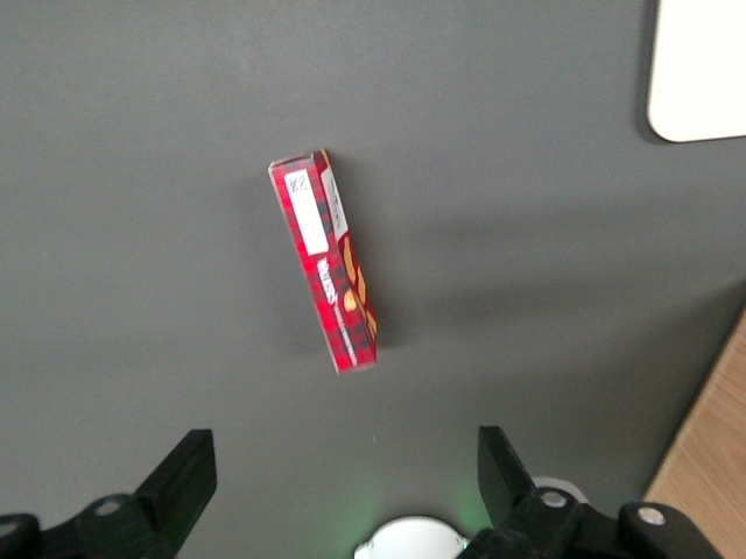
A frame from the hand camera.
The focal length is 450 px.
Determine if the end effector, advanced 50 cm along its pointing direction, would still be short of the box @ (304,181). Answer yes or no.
no
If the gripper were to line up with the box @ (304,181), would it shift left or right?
left
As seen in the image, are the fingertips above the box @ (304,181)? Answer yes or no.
no
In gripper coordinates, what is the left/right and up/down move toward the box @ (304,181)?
4.9 cm to the left, then 10.4 cm up
